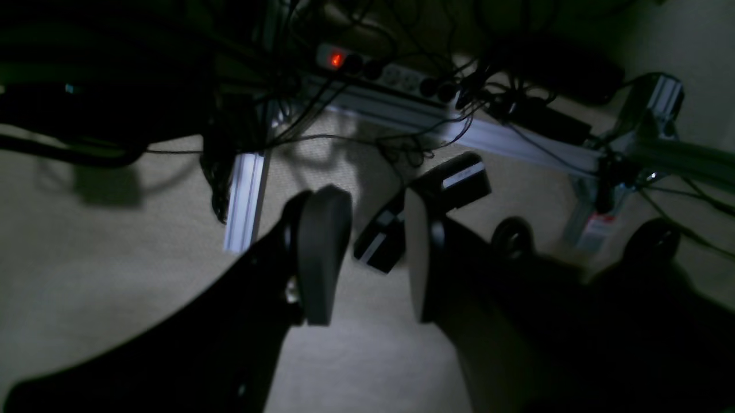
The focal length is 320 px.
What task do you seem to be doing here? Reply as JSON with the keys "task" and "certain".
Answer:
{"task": "possibly reaching for a dark object lying between the gripper fingers", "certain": false}
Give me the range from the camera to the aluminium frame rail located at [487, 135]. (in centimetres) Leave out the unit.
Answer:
80.7
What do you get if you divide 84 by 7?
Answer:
Dividing 84 by 7 gives 12.
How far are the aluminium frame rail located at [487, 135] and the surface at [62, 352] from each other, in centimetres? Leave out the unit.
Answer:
143.9
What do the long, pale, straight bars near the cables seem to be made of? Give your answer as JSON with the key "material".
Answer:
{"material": "metal, probably aluminium"}
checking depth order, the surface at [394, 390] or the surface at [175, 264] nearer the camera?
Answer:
surface at [175, 264]
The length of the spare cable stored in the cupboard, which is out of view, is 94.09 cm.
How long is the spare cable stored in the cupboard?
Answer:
The spare cable in the cupboard is 94.09 cm long.
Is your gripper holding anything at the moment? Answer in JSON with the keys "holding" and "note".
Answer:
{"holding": null, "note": "the fingers are open and don't seem to be gripping anything"}
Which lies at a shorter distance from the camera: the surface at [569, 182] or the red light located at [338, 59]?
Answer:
red light located at [338, 59]
